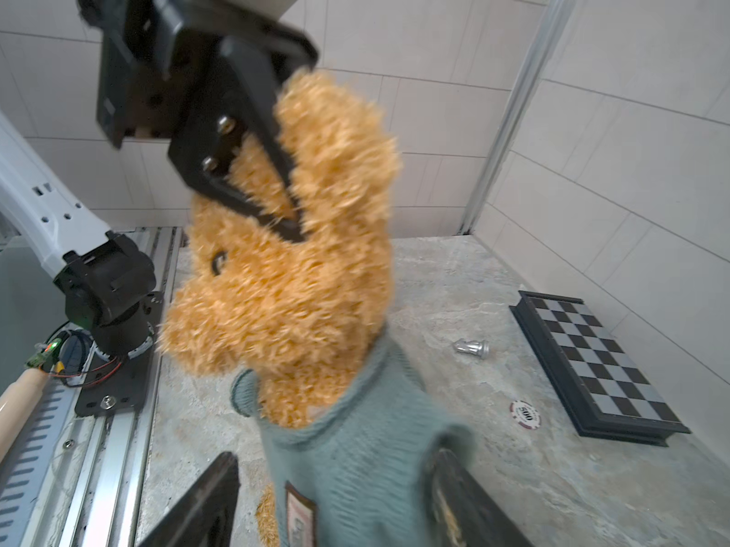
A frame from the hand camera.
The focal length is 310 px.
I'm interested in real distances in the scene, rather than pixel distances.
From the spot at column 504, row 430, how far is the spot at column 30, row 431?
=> My estimate is 0.571 metres.
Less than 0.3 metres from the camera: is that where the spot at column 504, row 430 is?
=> no
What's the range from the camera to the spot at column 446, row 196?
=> I'd say 0.845 metres.
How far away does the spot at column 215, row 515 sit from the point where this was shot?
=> Its depth is about 0.068 metres.
